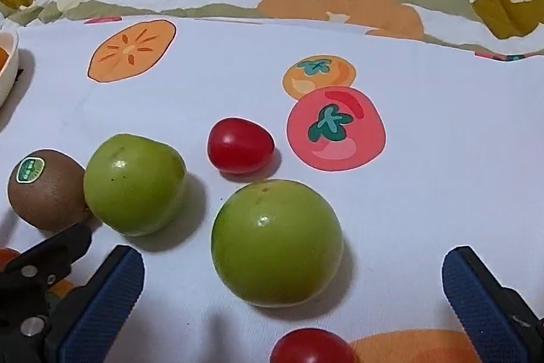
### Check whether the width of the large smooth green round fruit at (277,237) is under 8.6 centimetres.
Yes.

